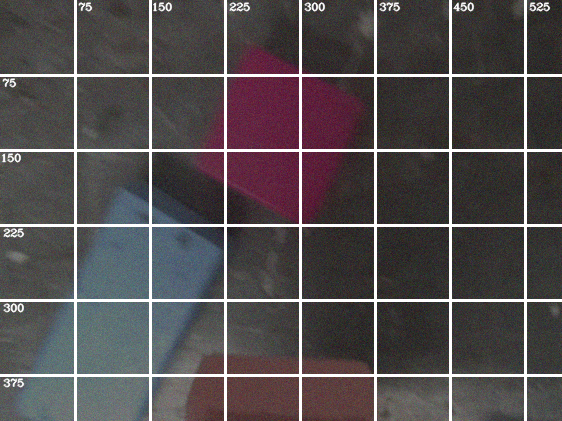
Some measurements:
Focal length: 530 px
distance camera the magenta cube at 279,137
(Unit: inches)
The depth is 4.8 inches.
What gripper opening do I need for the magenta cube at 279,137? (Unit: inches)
Maybe 1.2 inches.
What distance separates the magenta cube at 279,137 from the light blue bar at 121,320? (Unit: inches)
They're about 2.2 inches apart.
